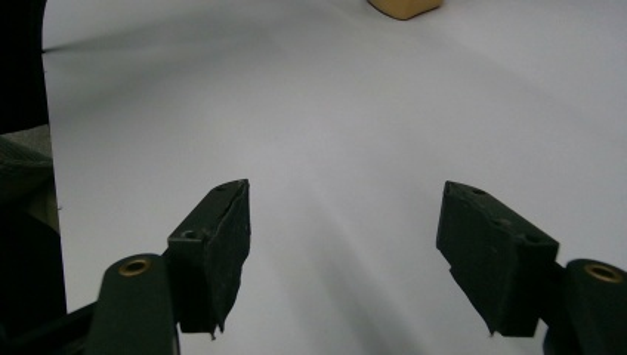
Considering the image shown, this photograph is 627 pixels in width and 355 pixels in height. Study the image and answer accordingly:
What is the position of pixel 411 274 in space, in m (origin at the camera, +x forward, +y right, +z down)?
(0.161, 0.050, 0.049)

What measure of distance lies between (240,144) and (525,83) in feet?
0.69

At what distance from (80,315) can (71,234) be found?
0.18 metres

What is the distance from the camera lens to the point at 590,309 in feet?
0.17

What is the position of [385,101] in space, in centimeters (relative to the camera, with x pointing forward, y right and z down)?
(23.9, 5.4, -5.7)

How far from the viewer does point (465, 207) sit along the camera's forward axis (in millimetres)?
85

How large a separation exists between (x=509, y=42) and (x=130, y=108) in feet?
1.07

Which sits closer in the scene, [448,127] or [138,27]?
[448,127]

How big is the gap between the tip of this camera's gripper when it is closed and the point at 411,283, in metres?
0.08

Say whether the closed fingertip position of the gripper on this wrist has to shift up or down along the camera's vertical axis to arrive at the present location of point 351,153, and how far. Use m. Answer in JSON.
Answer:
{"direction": "up", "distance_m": 0.023}

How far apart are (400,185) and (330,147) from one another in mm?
55

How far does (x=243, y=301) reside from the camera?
16.5 cm

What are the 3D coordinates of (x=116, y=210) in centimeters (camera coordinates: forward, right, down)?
(21.4, -13.2, 2.2)

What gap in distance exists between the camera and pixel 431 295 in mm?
154

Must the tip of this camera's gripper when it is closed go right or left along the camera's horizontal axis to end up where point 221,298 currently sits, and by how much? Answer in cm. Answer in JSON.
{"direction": "left", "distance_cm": 3.0}

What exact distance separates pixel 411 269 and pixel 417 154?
0.253 ft

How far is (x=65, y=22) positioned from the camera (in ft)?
1.34

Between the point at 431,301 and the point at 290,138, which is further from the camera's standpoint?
the point at 290,138

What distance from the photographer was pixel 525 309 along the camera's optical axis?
0.225 ft

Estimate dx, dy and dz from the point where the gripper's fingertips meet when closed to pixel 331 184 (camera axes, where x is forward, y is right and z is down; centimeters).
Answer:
(8.9, 0.3, -0.2)

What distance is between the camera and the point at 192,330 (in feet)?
0.23

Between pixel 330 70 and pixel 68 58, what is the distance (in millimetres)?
297

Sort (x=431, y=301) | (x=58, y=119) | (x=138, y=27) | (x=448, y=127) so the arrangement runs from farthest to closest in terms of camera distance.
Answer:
(x=138, y=27)
(x=58, y=119)
(x=448, y=127)
(x=431, y=301)

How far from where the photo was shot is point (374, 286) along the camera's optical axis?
0.525 ft

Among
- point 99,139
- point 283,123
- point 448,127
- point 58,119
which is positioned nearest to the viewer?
point 448,127

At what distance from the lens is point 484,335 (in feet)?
0.46

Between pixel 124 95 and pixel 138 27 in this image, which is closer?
pixel 124 95
